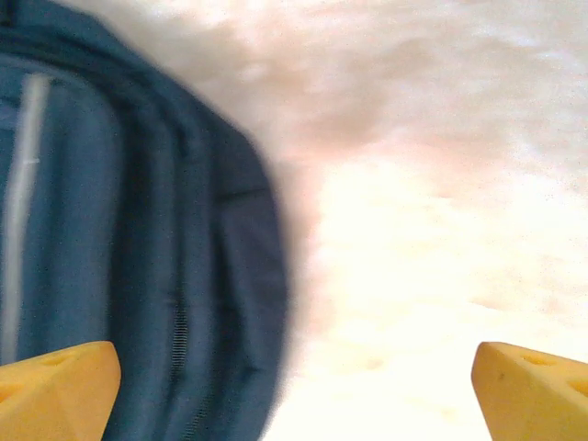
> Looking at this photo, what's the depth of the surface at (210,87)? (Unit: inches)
10.1 inches.
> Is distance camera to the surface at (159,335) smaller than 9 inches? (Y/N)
Y.
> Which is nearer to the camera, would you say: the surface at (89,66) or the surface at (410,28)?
The surface at (89,66).
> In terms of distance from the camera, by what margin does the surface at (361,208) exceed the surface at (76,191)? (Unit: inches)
2.7 inches.
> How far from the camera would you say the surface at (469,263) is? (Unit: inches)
8.8 inches.
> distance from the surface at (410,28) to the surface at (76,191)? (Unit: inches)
9.0 inches.
